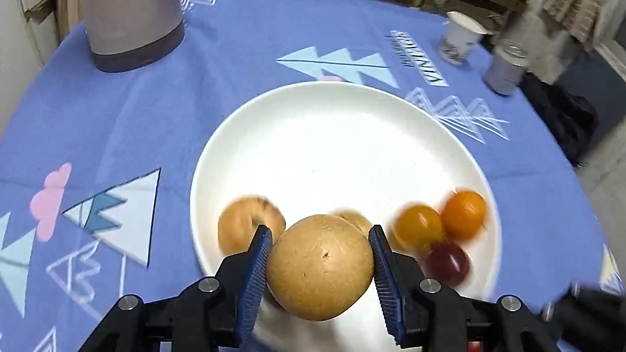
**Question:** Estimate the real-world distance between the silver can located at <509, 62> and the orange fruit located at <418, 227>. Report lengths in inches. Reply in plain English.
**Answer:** Between the silver can located at <509, 62> and the orange fruit located at <418, 227>, the distance is 14.7 inches.

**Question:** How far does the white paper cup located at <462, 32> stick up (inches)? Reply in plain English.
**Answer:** In this pose, the height of the white paper cup located at <462, 32> is 3.1 inches.

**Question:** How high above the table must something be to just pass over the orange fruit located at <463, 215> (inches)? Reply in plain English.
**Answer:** The top of the orange fruit located at <463, 215> is 2.1 inches above the table.

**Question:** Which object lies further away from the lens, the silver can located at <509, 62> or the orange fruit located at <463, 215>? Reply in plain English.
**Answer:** Of the silver can located at <509, 62> and the orange fruit located at <463, 215>, the one farther from the camera is the silver can.

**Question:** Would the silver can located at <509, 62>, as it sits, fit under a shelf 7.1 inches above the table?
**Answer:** yes

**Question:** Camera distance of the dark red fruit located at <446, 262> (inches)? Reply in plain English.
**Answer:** The range from the camera to the dark red fruit located at <446, 262> is 6.8 inches.

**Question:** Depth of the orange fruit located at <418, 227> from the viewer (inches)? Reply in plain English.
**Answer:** From where the picture was taken, the orange fruit located at <418, 227> is about 7.6 inches away.

